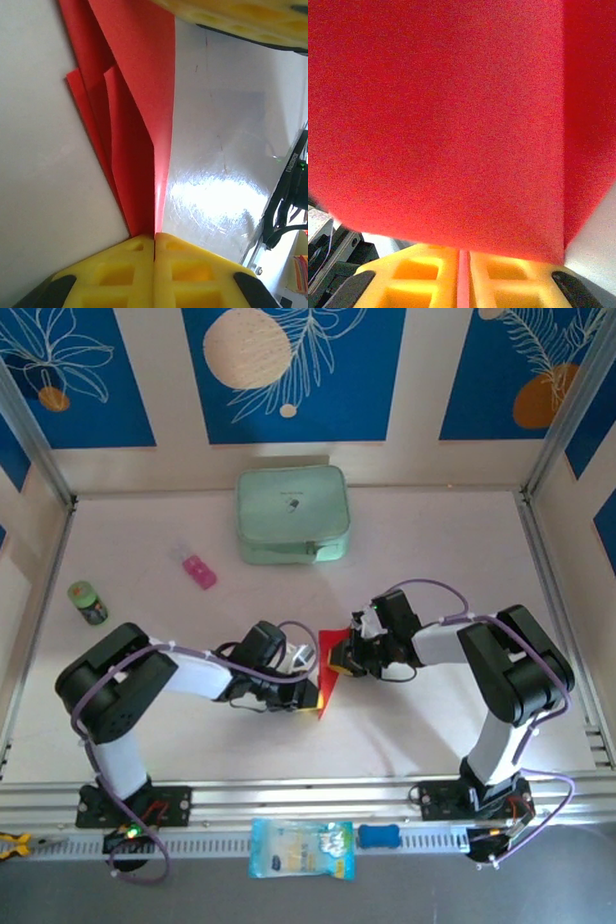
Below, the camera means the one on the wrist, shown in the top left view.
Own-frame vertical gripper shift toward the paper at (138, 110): up
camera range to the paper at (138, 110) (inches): 3
